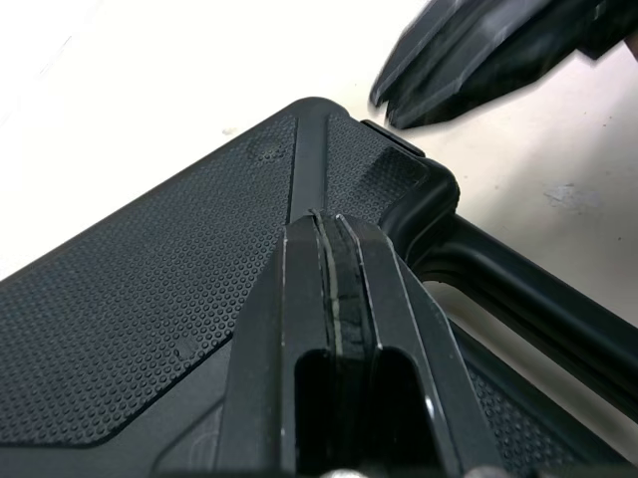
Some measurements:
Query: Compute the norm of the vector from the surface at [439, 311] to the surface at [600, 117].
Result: 16.5 centimeters
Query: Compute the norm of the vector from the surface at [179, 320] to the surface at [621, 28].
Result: 13.6 centimeters
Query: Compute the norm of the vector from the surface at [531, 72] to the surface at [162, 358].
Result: 11.7 centimeters
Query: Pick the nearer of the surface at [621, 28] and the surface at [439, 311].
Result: The surface at [439, 311] sits closer.
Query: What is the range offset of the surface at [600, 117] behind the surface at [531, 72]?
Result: by 7.0 centimeters
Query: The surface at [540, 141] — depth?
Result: I'd say 16.5 centimeters.
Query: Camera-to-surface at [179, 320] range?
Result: Estimated at 9.3 centimeters.
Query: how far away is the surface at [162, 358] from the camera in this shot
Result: It's 8.8 centimeters away.
